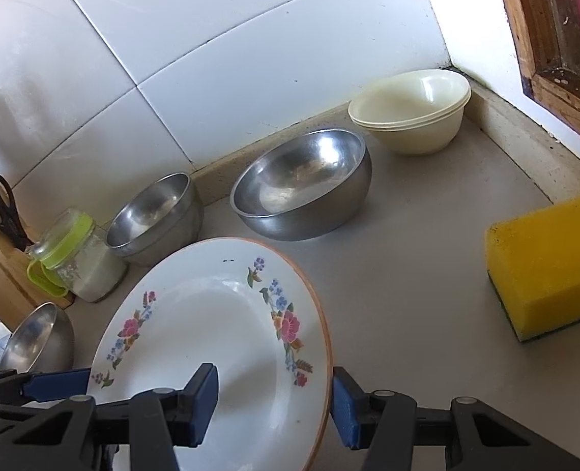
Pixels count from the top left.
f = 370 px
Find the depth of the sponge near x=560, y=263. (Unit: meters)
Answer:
0.150 meters
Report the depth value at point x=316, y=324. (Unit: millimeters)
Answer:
144 millimeters
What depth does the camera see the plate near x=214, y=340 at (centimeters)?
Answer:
18.0 centimeters
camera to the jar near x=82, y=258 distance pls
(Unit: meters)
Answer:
0.380 meters
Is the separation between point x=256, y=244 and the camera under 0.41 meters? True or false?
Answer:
true
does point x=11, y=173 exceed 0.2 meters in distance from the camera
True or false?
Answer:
true
